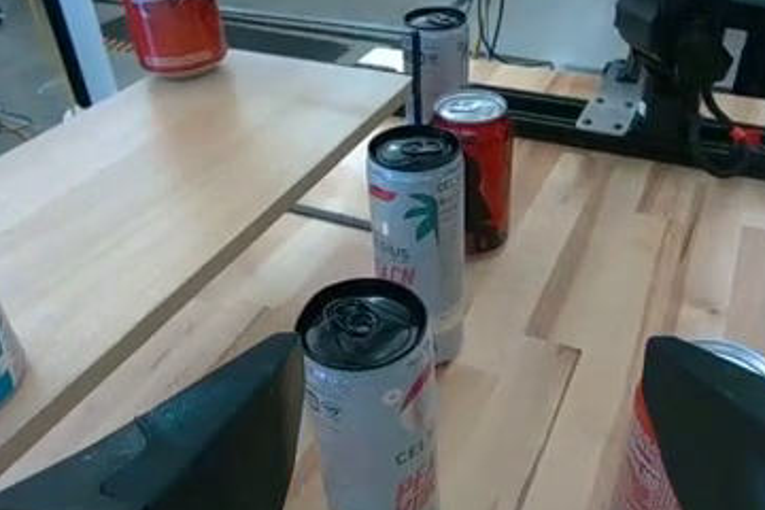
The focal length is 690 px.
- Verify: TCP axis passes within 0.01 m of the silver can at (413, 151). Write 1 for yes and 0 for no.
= 0
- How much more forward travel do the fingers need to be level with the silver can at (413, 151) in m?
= 0.294
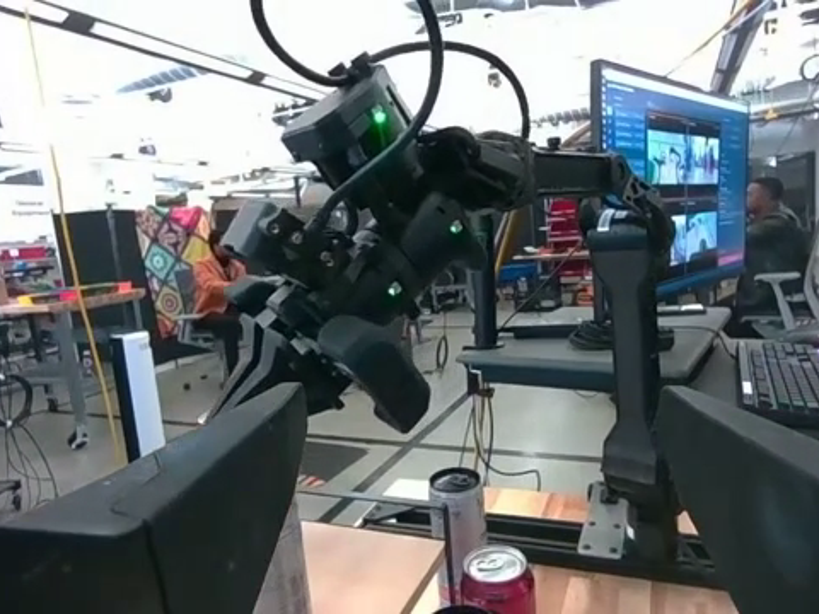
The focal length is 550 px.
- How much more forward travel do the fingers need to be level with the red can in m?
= 0.257
